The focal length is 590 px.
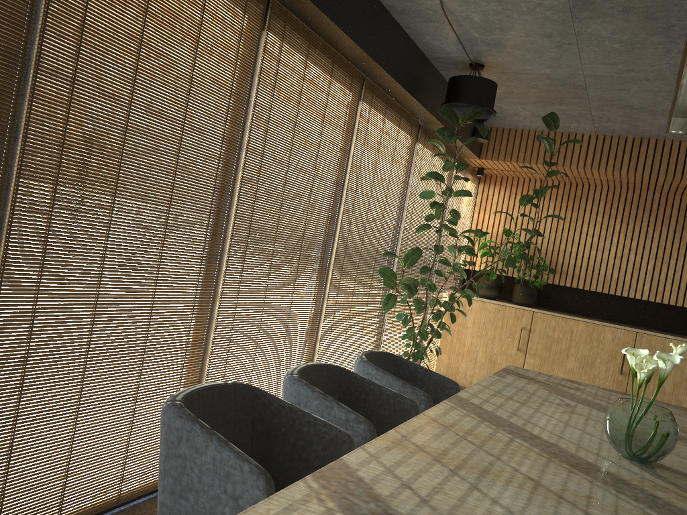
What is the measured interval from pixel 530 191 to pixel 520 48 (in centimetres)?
390

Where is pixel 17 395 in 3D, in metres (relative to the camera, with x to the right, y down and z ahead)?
(-1.40, 0.60, 2.56)

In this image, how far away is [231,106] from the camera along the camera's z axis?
11.5ft

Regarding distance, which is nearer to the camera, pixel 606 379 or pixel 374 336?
pixel 374 336

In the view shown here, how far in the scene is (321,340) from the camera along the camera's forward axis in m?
5.08

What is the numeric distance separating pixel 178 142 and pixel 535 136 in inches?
217

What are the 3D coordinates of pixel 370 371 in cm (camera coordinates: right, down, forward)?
(17, 73, 382)

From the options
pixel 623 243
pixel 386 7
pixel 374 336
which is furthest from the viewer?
pixel 623 243

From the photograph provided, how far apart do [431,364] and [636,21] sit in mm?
5194

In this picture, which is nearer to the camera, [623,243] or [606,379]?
[606,379]

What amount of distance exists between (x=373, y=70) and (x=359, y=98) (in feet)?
1.02

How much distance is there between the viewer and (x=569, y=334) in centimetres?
761

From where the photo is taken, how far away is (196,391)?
2.44m

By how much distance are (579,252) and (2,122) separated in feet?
24.5

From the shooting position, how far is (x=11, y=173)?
7.87 feet

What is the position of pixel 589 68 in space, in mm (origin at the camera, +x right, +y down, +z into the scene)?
(2099, -1612, 5079)

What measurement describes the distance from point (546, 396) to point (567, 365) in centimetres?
424

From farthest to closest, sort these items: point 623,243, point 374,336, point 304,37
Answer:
point 623,243, point 374,336, point 304,37

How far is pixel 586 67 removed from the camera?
506 centimetres

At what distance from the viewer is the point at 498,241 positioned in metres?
8.67

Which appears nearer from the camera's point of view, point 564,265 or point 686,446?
point 686,446

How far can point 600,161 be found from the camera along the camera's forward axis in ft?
23.7

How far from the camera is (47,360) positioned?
2.67 m
